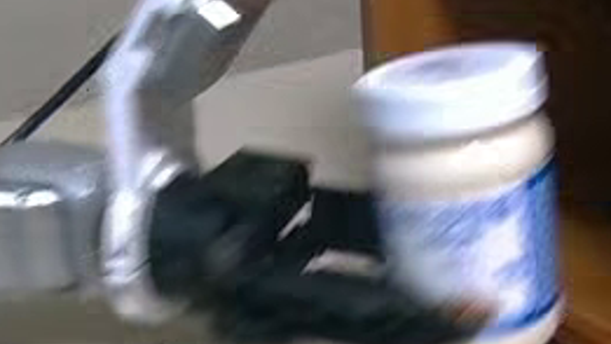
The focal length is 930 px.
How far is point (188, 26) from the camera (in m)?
0.289
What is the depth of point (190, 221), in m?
0.296
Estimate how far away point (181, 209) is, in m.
0.299
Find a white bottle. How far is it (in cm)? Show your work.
Pixel: (455, 115)
Edges: (380, 228), (555, 194)
Span in the image = √((555 - 380)² + (228 - 194)²) = 178 px
True span ≈ 5.5 cm
Distance from the camera = focal length · true span / span in the image = 930 · 5.5 / 178 = 28.7 cm
